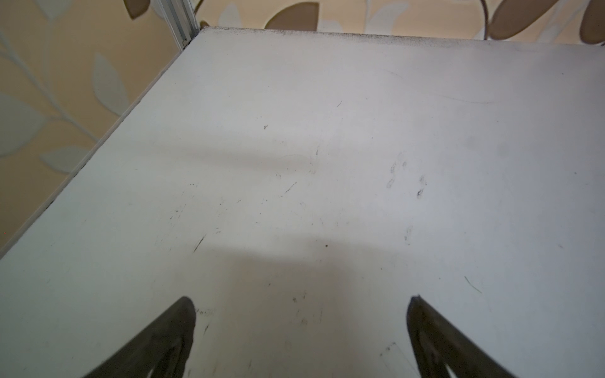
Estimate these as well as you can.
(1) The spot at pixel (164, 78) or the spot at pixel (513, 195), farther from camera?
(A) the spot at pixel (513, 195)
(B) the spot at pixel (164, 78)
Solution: B
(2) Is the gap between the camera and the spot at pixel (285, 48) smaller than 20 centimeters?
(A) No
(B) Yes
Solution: A
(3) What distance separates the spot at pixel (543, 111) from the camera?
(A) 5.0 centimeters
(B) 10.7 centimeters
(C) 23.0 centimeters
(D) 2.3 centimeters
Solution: C
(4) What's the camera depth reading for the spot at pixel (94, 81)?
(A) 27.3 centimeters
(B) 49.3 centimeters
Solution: A
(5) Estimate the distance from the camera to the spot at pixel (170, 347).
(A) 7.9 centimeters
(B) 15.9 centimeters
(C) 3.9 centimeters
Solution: A
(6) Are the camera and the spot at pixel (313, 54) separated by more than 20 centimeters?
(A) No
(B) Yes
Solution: B
